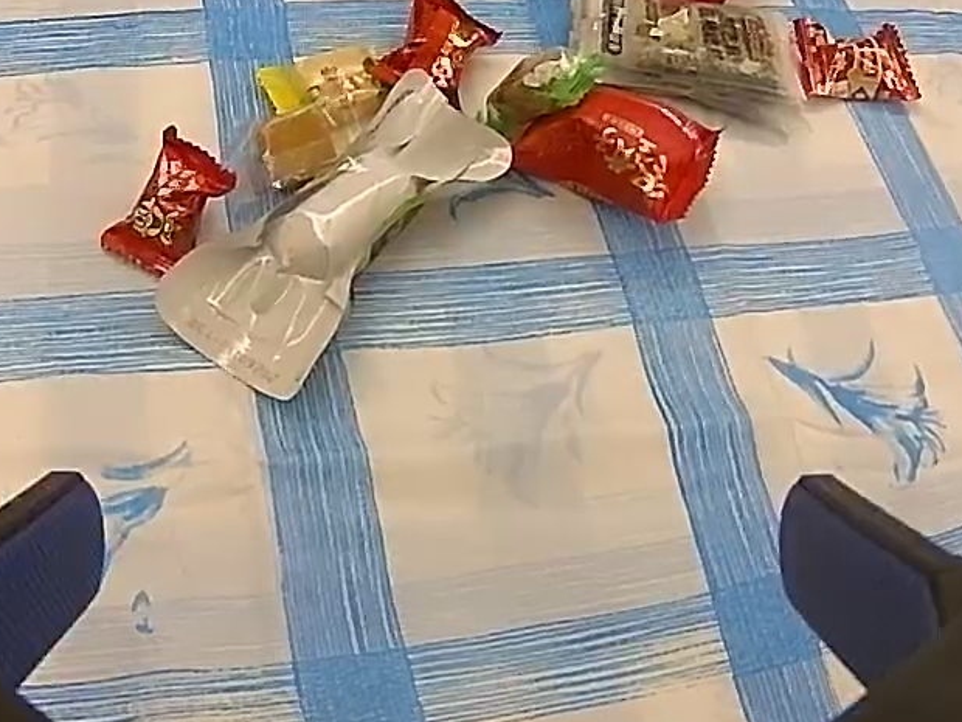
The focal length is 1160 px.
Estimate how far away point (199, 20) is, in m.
0.397
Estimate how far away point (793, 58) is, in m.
0.434
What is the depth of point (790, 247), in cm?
38.7
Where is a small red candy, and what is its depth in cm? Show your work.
Pixel: (162, 201)
Opposite edges: (134, 266), (203, 150)
Span in pixels = sqrt((203 - 134)**2 + (266 - 150)**2) = 135 px
True span ~ 4.0 cm
Depth = focal length * true span / span in pixels = 1160 * 4.0 / 135 = 34.4 cm
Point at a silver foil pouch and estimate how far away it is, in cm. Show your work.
Pixel: (326, 218)
Opposite edges: (204, 358), (447, 101)
Span in pixels = sqrt((447 - 204)**2 + (358 - 101)**2) = 354 px
True span ~ 10.9 cm
Depth = focal length * true span / span in pixels = 1160 * 10.9 / 354 = 35.7 cm
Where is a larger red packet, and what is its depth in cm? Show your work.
Pixel: (619, 151)
Opposite edges: (542, 118), (705, 182)
Span in pixels = sqrt((705 - 542)**2 + (182 - 118)**2) = 175 px
True span ~ 5.6 cm
Depth = focal length * true span / span in pixels = 1160 * 5.6 / 175 = 37.1 cm
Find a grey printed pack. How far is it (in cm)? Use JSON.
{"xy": [683, 45], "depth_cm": 40.5}
